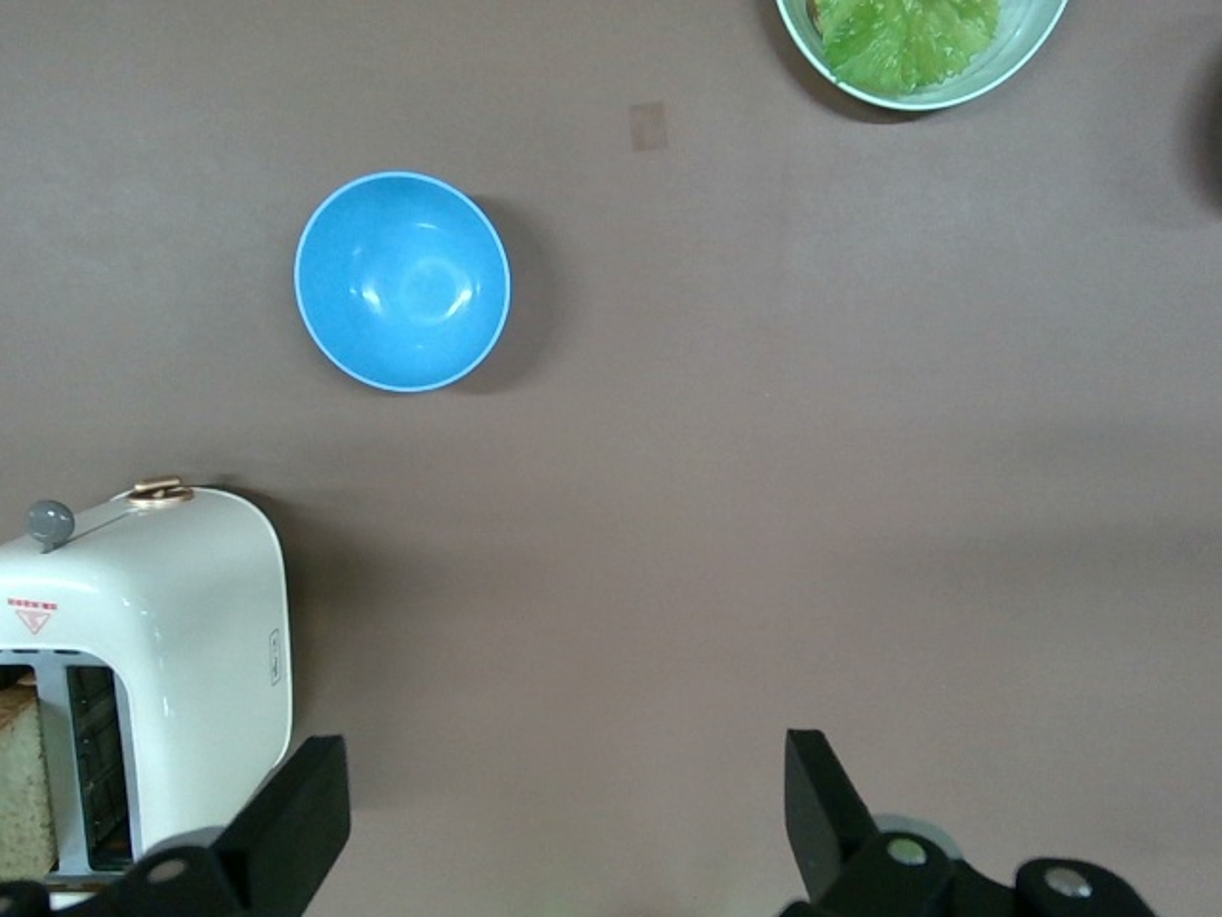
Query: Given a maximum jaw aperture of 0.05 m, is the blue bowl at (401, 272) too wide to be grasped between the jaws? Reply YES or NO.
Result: YES
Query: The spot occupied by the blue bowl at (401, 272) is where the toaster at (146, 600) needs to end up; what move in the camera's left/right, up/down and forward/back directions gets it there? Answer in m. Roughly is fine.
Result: Right by 0.11 m, up by 0.21 m, forward by 0.11 m
